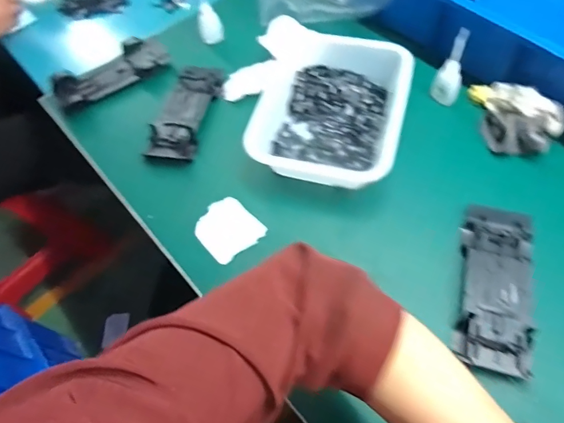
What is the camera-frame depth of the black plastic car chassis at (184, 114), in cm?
62.3
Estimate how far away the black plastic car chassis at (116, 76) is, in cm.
68.3
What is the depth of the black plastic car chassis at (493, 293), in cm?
45.9
